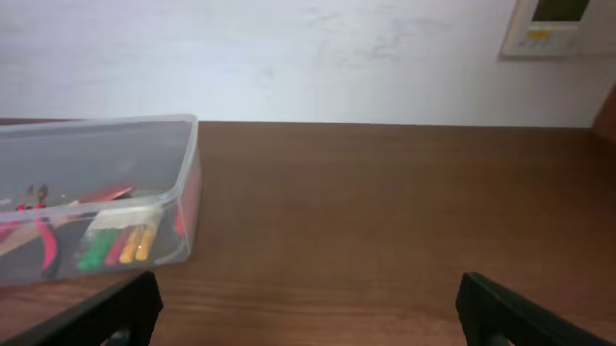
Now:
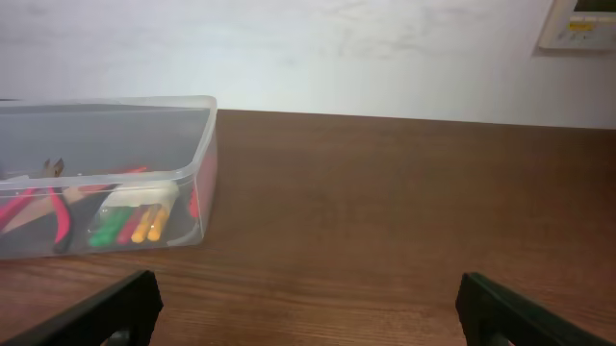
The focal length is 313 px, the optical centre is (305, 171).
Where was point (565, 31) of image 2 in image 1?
[525, 39]
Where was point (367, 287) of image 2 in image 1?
[346, 294]
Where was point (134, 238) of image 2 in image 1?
[122, 259]
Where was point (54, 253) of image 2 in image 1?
[42, 278]
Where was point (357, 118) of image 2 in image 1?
[336, 126]
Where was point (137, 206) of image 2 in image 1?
[123, 227]
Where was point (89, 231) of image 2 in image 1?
[76, 254]
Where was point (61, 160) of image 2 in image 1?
[44, 186]
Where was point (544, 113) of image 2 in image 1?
[511, 115]
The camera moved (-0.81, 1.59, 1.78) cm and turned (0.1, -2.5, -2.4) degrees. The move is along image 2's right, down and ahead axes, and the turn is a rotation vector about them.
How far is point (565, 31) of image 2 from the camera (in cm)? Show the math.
Match in image 1: (525, 39)
Lens distortion: small
Without the rotation = (525, 39) rotated by (-0.1, 2.5, 2.4) degrees = (551, 45)
Parallax in x = 551 − 565 = -14 px
Pixels from centre = 551 − 305 = 246 px
Depth = (focal length × move right − pixels from centre × move ahead) / parallax = (313 × (-0.81) − 246 × 1.78) / (-14) = (-253.53 − 437.88) / (-14) = -691.41 / (-14) = 49.4 cm
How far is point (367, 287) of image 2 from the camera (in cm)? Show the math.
Match in image 1: (346, 294)
Lens distortion: small
Without the rotation = (346, 294) rotated by (-0.1, 2.5, 2.4) degrees = (355, 297)
Parallax in x = 355 − 367 = -12 px
Pixels from centre = 355 − 305 = 50 px
Depth = (focal length × move right − pixels from centre × move ahead) / parallax = (313 × (-0.81) − 50 × 1.78) / (-12) = (-253.53 − 89) / (-12) = -342.53 / (-12) = 28.5 cm
